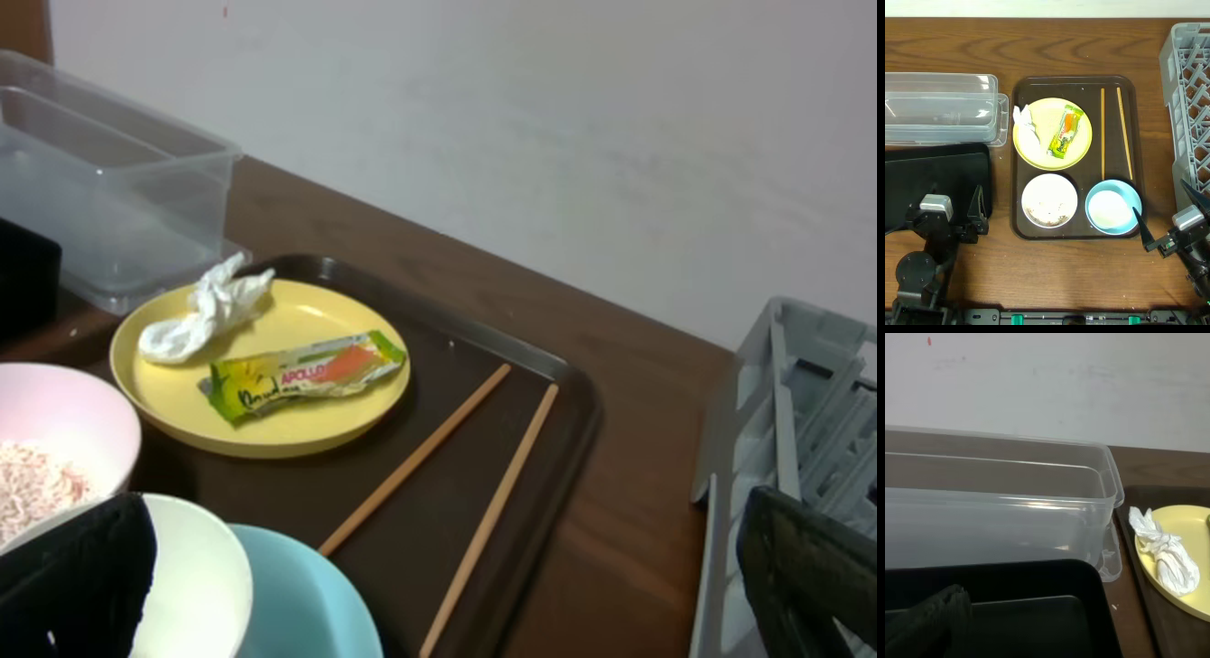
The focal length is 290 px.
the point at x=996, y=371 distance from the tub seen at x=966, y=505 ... 36 cm
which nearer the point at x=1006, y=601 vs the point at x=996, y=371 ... the point at x=1006, y=601
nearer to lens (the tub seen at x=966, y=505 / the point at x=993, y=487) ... the tub seen at x=966, y=505
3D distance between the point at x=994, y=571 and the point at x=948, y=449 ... 17 cm
